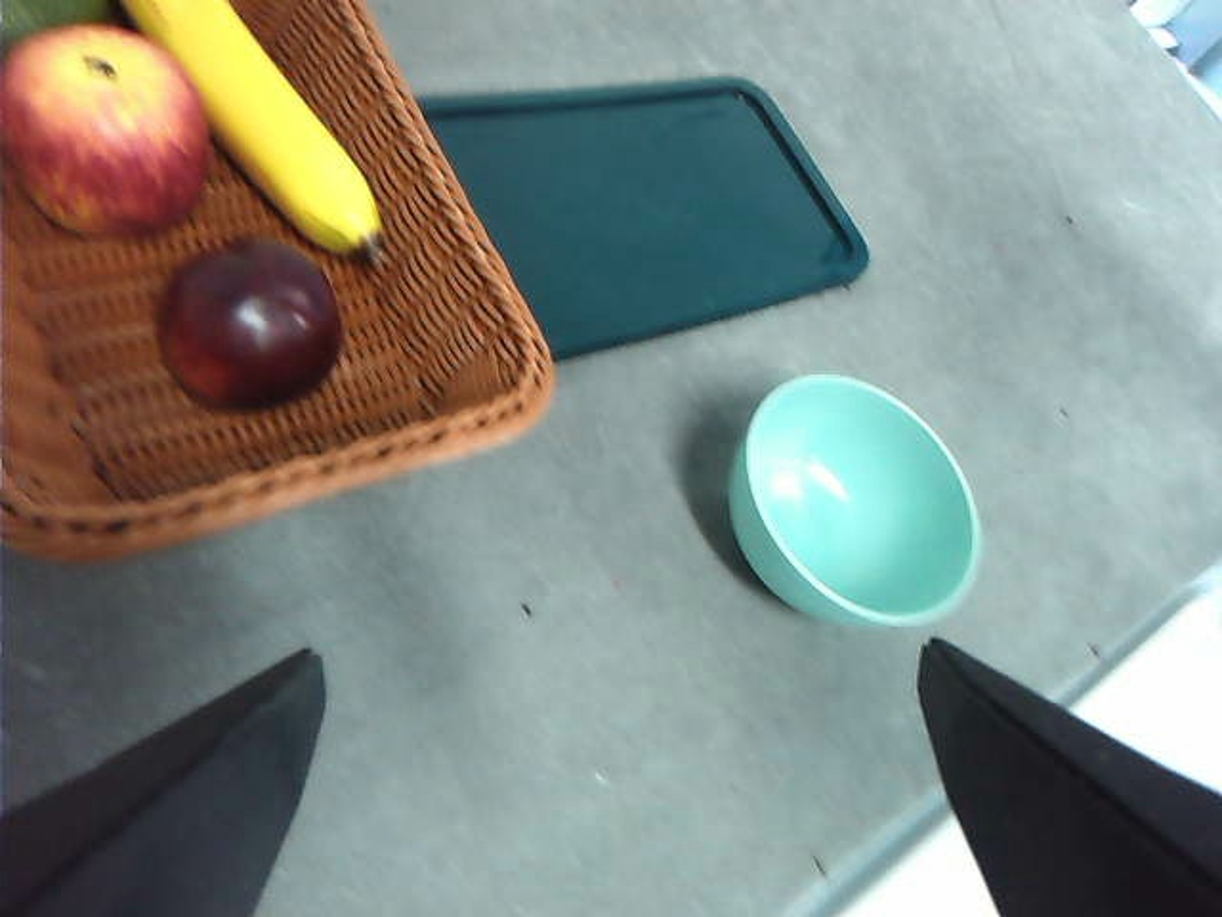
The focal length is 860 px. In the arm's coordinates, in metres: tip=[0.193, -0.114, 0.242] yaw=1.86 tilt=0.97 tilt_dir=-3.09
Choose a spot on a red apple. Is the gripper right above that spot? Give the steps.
Red apple: at (104, 127)
Where the gripper would land: (416, 878)
Error right in the image: about -0.148 m
Error up in the image: about 0.221 m
Image right, in the arm's axes = (cos(yaw), sin(yaw)) = (cos(1.86), sin(1.86)) = (-0.285, 0.958)
Image up, in the arm's axes = (-sin(yaw), cos(yaw)) = (-0.958, -0.285)
Move = error right * image right + error up * image up = -0.148 * (-0.285, 0.958) + 0.221 * (-0.958, -0.285) = (-0.170, -0.205) m
Goal = tip + move = (0.193, -0.114) + (-0.170, -0.205) = (0.023, -0.319) m
Length of the move = sqrt((-0.170)^2 + (-0.205)^2) = 0.266 m
Lined up (within 0.02 m)? 0.266 >= 0.02, so no
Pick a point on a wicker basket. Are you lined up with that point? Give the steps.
Wicker basket: at (421, 362)
Where the gripper would land: (416, 878)
Error right in the image: about -0.027 m
Error up in the image: about 0.199 m
Image right, in the arm's axes = (cos(yaw), sin(yaw)) = (cos(1.86), sin(1.86)) = (-0.285, 0.958)
Image up, in the arm's axes = (-sin(yaw), cos(yaw)) = (-0.958, -0.285)
Move = error right * image right + error up * image up = -0.027 * (-0.285, 0.958) + 0.199 * (-0.958, -0.285) = (-0.183, -0.083) m
Goal = tip + move = (0.193, -0.114) + (-0.183, -0.083) = (0.010, -0.197) m
Length of the move = sqrt((-0.183)^2 + (-0.083)^2) = 0.201 m
Lined up (within 0.02 m)? 0.201 >= 0.02, so no
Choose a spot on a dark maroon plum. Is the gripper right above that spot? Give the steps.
Dark maroon plum: at (252, 323)
Where the gripper would land: (416, 878)
Error right in the image: about -0.086 m
Error up in the image: about 0.159 m
Image right, in the arm's axes = (cos(yaw), sin(yaw)) = (cos(1.86), sin(1.86)) = (-0.285, 0.958)
Image up, in the arm's axes = (-sin(yaw), cos(yaw)) = (-0.958, -0.285)
Move = error right * image right + error up * image up = -0.086 * (-0.285, 0.958) + 0.159 * (-0.958, -0.285) = (-0.128, -0.128) m
Goal = tip + move = (0.193, -0.114) + (-0.128, -0.128) = (0.065, -0.242) m
Length of the move = sqrt((-0.128)^2 + (-0.128)^2) = 0.181 m
Lined up (within 0.02 m)? 0.181 >= 0.02, so no
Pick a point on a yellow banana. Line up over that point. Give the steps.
Yellow banana: at (260, 119)
Where the gripper would land: (416, 878)
Error right in the image: about -0.107 m
Error up in the image: about 0.271 m
Image right, in the arm's axes = (cos(yaw), sin(yaw)) = (cos(1.86), sin(1.86)) = (-0.285, 0.958)
Image up, in the arm's axes = (-sin(yaw), cos(yaw)) = (-0.958, -0.285)
Move = error right * image right + error up * image up = -0.107 * (-0.285, 0.958) + 0.271 * (-0.958, -0.285) = (-0.229, -0.180) m
Goal = tip + move = (0.193, -0.114) + (-0.229, -0.180) = (-0.036, -0.294) m
Length of the move = sqrt((-0.229)^2 + (-0.180)^2) = 0.291 m
Lined up before the move (within 0.02 m)? 0.291 >= 0.02, so no
